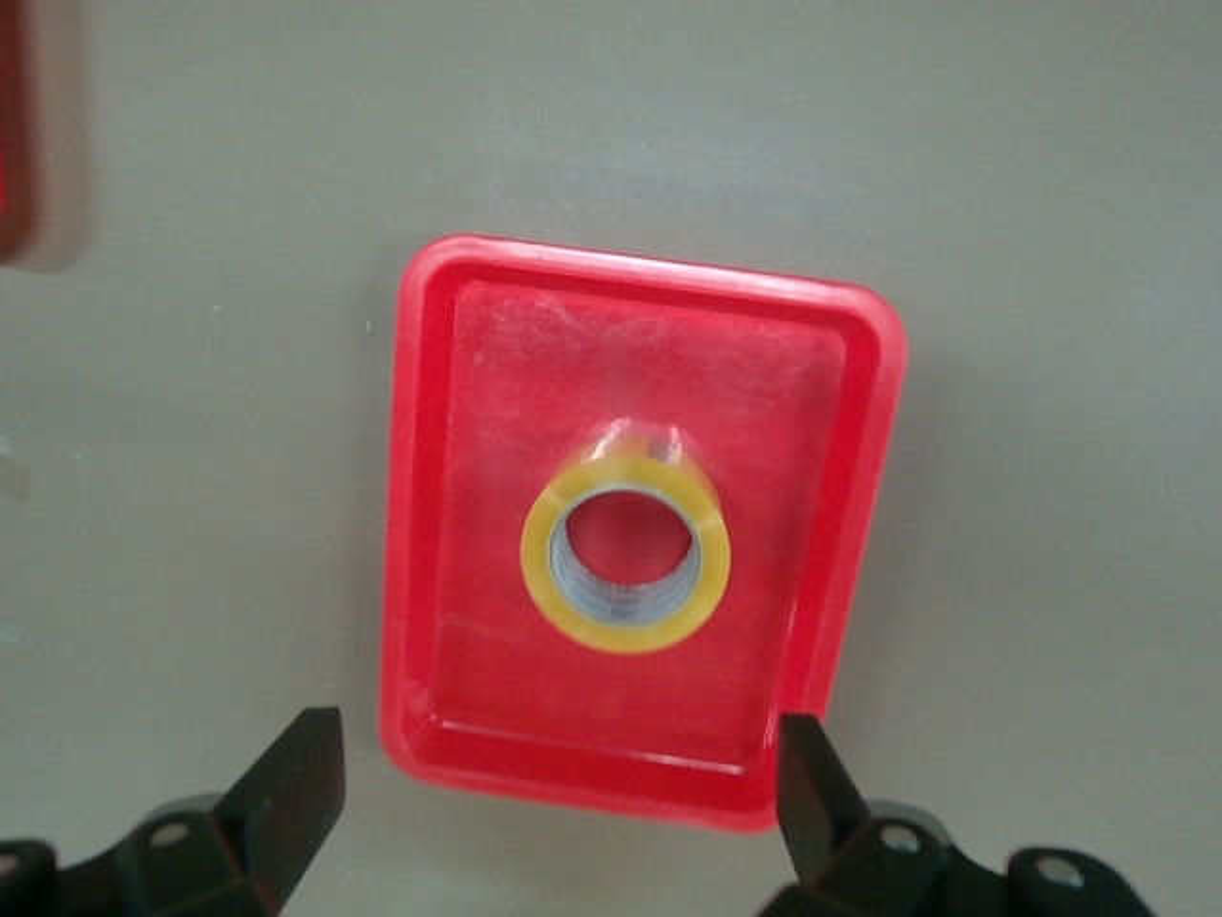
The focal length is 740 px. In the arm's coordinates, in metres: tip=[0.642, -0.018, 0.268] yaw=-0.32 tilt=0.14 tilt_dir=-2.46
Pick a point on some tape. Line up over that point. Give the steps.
Tape: at (608, 616)
Spot straight below the gripper: (622, 476)
Offset right in the image: about -0.009 m
Offset up in the image: about -0.083 m
Image right, in the arm's axes = (cos(yaw), sin(yaw)) = (cos(-0.32), sin(-0.32)) = (0.949, -0.315)
Image up, in the arm's axes = (-sin(yaw), cos(yaw)) = (0.315, 0.949)
Move = offset right * image right + offset up * image up = -0.009 * (0.949, -0.315) + (-0.083) * (0.315, 0.949) = (-0.035, -0.076) m
New position = tip + move = (0.642, -0.018) + (-0.035, -0.076) = (0.607, -0.094) m
Distance to move = sqrt((-0.035)^2 + (-0.076)^2) = 0.084 m
Lined up already (within 0.02 m)? 0.084 >= 0.02, so no
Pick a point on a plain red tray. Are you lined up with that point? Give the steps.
Plain red tray: at (531, 344)
Spot straight below the gripper: (622, 476)
Offset right in the image: about -0.054 m
Offset up in the image: about 0.064 m
Image right, in the arm's axes = (cos(yaw), sin(yaw)) = (cos(-0.32), sin(-0.32)) = (0.949, -0.315)
Image up, in the arm's axes = (-sin(yaw), cos(yaw)) = (0.315, 0.949)
Move = offset right * image right + offset up * image up = -0.054 * (0.949, -0.315) + 0.064 * (0.315, 0.949) = (-0.031, 0.078) m
New position = tip + move = (0.642, -0.018) + (-0.031, 0.078) = (0.611, 0.060) m
Distance to move = sqrt((-0.031)^2 + 0.078^2) = 0.084 m
Lined up (within 0.02 m)? 0.084 >= 0.02, so no
